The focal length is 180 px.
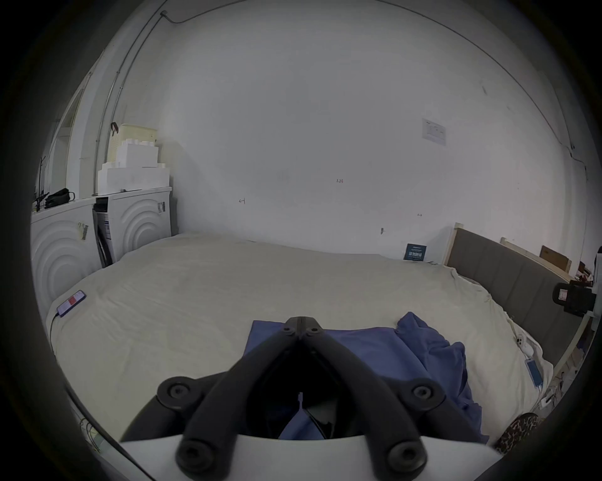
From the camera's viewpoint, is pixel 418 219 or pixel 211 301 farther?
pixel 418 219

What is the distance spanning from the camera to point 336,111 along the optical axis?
0.951 m

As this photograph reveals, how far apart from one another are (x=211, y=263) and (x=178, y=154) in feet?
3.542

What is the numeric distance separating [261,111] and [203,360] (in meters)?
1.357

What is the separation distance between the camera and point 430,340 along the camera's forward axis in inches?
15.65

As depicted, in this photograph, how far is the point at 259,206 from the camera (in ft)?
3.876

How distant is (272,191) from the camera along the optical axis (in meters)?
1.147

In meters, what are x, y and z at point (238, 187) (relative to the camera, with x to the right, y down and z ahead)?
(-0.445, -0.380, 1.161)

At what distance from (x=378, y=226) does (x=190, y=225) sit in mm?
1443

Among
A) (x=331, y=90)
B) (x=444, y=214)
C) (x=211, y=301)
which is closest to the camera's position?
(x=211, y=301)

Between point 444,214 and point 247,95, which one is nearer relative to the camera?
point 247,95

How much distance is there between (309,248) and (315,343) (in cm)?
114.6

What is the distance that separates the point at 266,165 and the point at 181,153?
0.782 metres

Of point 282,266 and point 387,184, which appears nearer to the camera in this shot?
point 282,266

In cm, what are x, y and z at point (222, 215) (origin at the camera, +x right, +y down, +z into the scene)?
(-58.6, -19.2, 122.7)

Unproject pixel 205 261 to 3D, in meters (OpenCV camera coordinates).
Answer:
(-0.461, 0.098, 0.769)

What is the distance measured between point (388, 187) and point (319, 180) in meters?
0.471

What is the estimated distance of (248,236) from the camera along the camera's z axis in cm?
124.7

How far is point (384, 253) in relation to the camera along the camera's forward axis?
1181mm

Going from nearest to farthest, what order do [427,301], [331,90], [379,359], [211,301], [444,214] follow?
[379,359]
[211,301]
[427,301]
[331,90]
[444,214]

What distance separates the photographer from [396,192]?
3.476 ft

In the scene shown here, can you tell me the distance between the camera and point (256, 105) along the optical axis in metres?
0.983

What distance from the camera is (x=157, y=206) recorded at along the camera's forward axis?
987 millimetres
